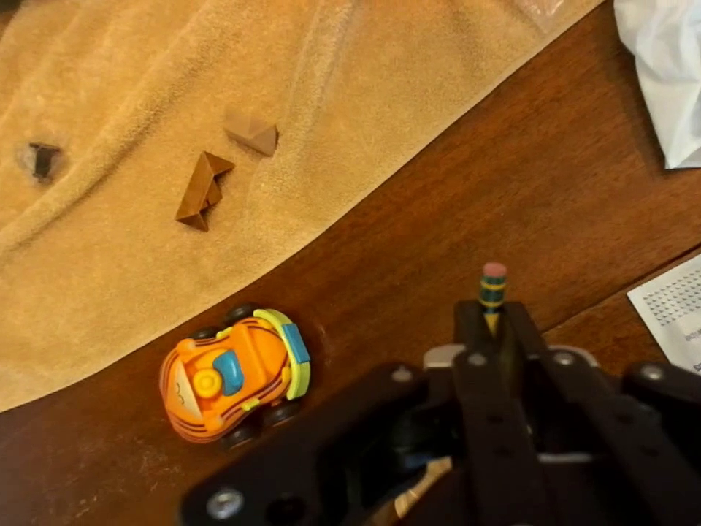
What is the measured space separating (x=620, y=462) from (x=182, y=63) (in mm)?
479

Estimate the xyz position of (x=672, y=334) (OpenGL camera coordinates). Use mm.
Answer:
(199, -44, -316)

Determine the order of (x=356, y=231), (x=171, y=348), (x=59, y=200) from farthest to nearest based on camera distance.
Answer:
(x=59, y=200) > (x=171, y=348) > (x=356, y=231)

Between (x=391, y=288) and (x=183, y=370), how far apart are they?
0.161 m

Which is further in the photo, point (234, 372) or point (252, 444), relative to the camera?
point (252, 444)

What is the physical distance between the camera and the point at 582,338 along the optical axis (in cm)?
34.1

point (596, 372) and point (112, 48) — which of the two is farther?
point (112, 48)

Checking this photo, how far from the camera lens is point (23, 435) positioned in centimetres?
56.3

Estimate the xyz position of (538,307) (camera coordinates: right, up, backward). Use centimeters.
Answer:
(12.8, -3.1, -35.6)

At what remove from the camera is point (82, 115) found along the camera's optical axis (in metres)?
0.545

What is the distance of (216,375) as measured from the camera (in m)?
0.395

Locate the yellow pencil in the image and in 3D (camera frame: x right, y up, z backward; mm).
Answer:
(491, 292), at (43, -9, -161)

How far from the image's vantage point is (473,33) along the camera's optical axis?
1.249 ft

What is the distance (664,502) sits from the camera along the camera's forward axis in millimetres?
71

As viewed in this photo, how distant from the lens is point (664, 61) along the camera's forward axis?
30.2cm

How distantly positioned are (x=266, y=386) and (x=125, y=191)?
251mm

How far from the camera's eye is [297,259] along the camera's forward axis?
44.3 cm

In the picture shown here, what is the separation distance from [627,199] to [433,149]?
0.140 meters
